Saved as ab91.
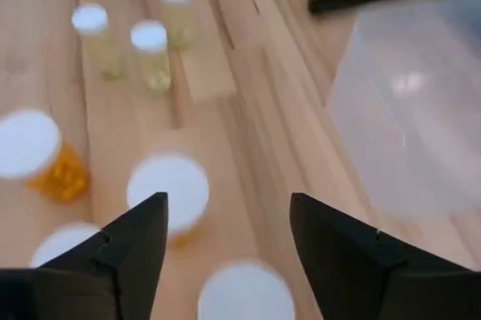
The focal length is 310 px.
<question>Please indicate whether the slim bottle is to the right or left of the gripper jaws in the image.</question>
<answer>Left</answer>
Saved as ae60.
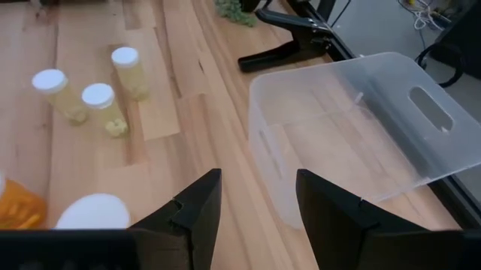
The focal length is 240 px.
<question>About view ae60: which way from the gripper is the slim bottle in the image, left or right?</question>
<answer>Left</answer>
